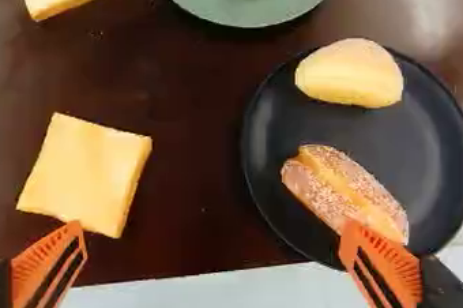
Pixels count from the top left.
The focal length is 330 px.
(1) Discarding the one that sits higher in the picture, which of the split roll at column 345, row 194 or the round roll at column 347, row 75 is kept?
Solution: the split roll
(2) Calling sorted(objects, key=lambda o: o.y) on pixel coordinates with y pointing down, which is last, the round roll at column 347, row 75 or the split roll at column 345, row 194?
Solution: the split roll
